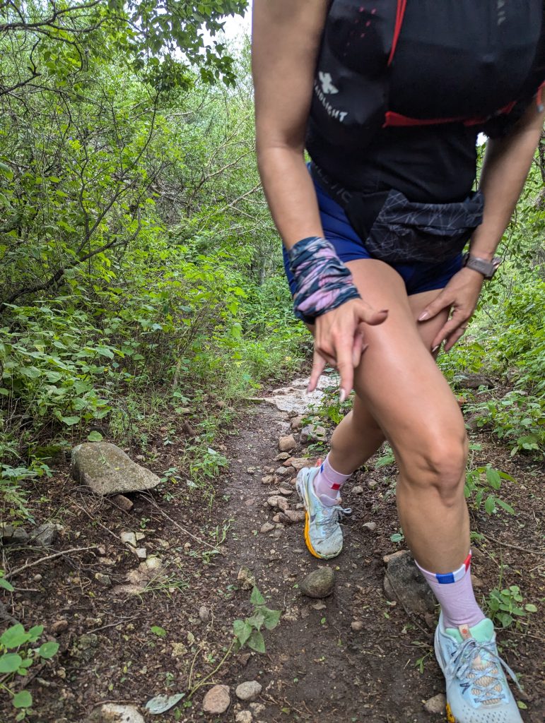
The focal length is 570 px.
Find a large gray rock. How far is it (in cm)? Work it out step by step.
Position in the image: (109, 469)
Endpoints: (71, 457), (156, 485)
Size in the image = sqrt((156 - 71)^2 + (485 - 457)^2) = 89 px
Physical size: about 20.8 cm
Distance = focal length * physical size / size in the image = 570 * 20.8 / 89 = 133.2 cm
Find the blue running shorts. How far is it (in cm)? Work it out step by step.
Position in the image: (358, 251)
Endpoints: (322, 226), (448, 281)
Size in the image = sqrt((448 - 322)^2 + (281 - 226)^2) = 137 px
Physical size: about 22.5 cm
Distance = focal length * physical size / size in the image = 570 * 22.5 / 137 = 93.6 cm
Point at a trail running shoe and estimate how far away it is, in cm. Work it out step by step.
Position in the image: (320, 518)
Endpoints: (304, 467), (331, 558)
Size in the image = sqrt((331 - 304)^2 + (558 - 467)^2) = 95 px
Physical size: about 20.8 cm
Distance = focal length * physical size / size in the image = 570 * 20.8 / 95 = 124.8 cm
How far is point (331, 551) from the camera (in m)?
1.234
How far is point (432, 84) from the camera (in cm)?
76.5
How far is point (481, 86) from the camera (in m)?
0.784
